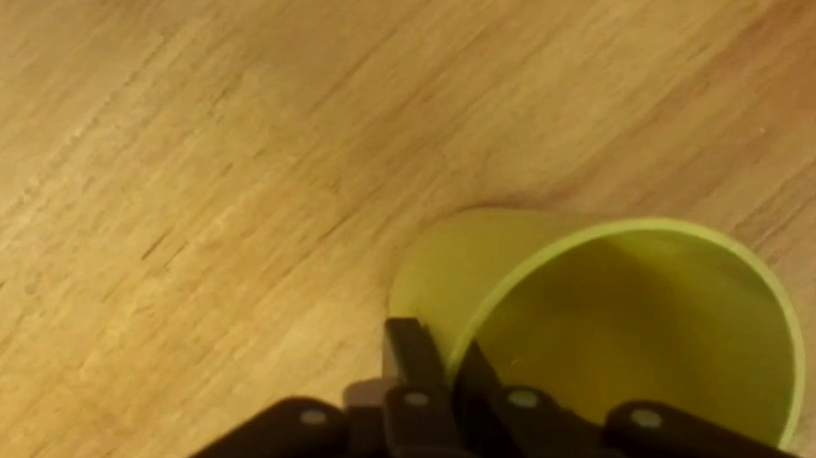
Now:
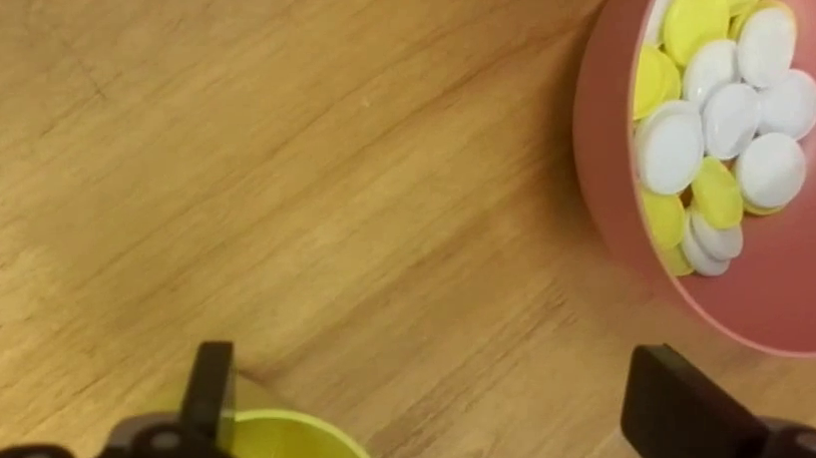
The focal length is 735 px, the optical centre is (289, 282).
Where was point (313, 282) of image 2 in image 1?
[605, 69]
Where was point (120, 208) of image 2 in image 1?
[354, 1]
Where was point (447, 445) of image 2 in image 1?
[790, 270]
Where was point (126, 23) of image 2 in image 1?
out of view
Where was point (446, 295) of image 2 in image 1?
[792, 66]
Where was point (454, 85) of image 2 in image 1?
out of view
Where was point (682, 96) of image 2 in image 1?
out of view
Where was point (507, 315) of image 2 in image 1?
out of view
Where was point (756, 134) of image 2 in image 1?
out of view
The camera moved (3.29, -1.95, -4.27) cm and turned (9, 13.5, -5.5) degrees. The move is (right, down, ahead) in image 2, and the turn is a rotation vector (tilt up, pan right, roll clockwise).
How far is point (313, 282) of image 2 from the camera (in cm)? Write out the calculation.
Match in image 1: (605, 69)
Lens distortion: small
With the camera's turn undone = (605, 69) rotated by (-9, -13.5, 5.5) degrees = (421, 220)
Parallax in x = 421 - 313 = 108 px
Pixels from centre = 421 - 289 = 132 px
Depth = (focal length × move right - pixels from centre × move ahead) / parallax = (735 × 3.29 - 132 × (-4.27)) / 108 = (2418.15 - (-563.64)) / 108 = 2981.79 / 108 = 27.6 cm
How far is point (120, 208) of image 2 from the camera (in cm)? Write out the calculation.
Match in image 1: (354, 1)
Lens distortion: small
With the camera's turn undone = (354, 1) rotated by (-9, -13.5, 5.5) degrees = (201, 125)
Parallax in y = 125 - 208 = -83 px
Pixels from centre = 125 - 282 = -157 px
Depth = (focal length × move down - pixels from centre × move ahead) / parallax = (735 × (-1.95) - (-157) × (-4.27)) / (-83) = (-1433.25 - 670.39) / (-83) = -2103.64 / (-83) = 25.3 cm
